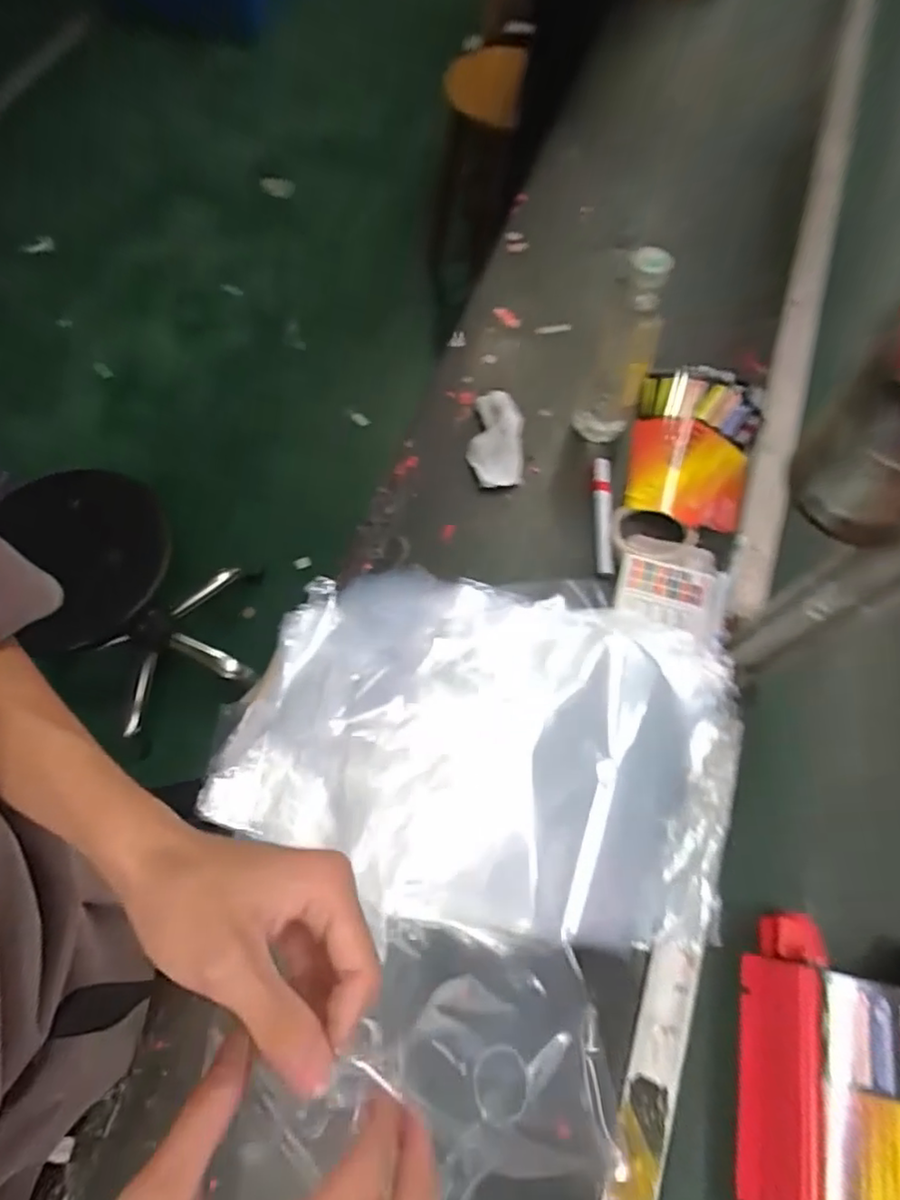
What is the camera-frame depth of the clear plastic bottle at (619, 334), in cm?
63.4
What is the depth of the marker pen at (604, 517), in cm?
68.3
